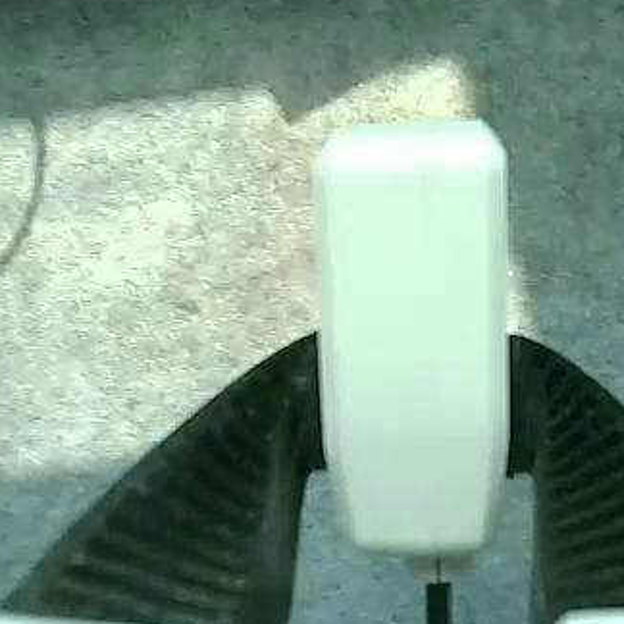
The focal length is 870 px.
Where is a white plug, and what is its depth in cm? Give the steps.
Pixel: (416, 259)
Edges: (409, 125), (419, 562)
Apparent size = √((419 − 409)² + (562 − 125)²) = 437 px
Actual size ≈ 5.6 cm
Depth = focal length × actual size ÷ apparent size = 870 × 5.6 ÷ 437 = 11.1 cm
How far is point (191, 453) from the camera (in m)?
0.099
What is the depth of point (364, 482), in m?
0.111
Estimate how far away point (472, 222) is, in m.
0.107
